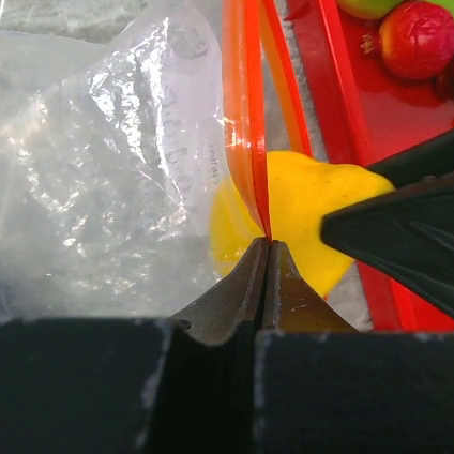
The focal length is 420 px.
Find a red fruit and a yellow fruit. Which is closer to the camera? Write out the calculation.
Red fruit: pixel (417, 42), depth ≈ 34.3 cm
Yellow fruit: pixel (307, 188), depth ≈ 17.7 cm
Depths: 17.7 < 34.3
Closer: yellow fruit
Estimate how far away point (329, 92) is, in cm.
33.0
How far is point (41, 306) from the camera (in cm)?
28.7
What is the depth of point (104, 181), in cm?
30.2
